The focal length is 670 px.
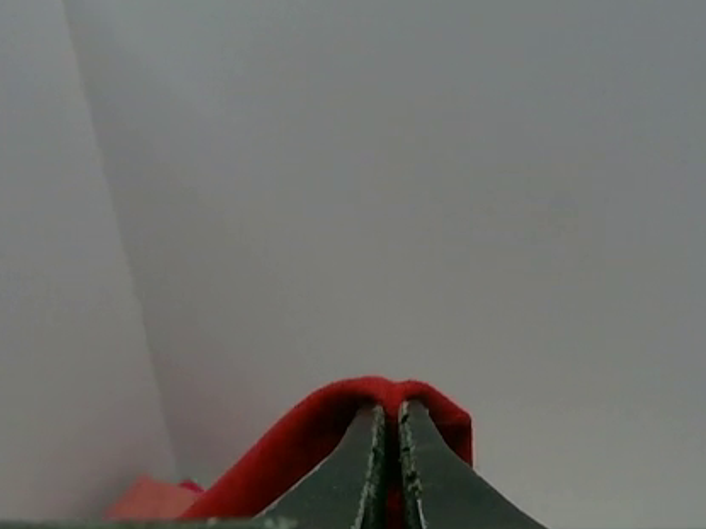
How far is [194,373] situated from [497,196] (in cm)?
61.9

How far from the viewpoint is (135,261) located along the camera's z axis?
1.096 metres

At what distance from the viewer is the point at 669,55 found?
622 mm

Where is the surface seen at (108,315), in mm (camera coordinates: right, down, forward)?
(-383, 82, 1076)

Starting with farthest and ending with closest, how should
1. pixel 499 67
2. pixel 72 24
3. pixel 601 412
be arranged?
pixel 72 24
pixel 601 412
pixel 499 67

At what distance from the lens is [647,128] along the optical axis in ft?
2.142

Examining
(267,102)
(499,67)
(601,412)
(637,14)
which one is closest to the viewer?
(637,14)

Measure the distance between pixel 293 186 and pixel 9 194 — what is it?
1.239 ft

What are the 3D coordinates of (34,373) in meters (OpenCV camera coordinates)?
(-0.451, 0.156, 0.973)

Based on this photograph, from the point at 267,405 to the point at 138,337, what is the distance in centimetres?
25.5

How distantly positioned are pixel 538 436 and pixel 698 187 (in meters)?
0.367

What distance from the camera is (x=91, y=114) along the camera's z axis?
40.31 inches

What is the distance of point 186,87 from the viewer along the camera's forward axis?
3.017ft

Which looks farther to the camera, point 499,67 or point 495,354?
point 495,354

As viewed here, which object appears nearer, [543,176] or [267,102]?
[543,176]

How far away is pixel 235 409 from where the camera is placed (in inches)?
43.51

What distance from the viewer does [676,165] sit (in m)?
0.651

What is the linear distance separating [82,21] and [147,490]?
71.9 cm

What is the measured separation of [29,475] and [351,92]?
709mm

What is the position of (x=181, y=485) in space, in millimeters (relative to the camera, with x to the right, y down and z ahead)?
(-311, 402, 1211)

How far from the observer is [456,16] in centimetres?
71.1

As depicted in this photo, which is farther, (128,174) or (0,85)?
(128,174)

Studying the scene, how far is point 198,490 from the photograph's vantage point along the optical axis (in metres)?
1.185
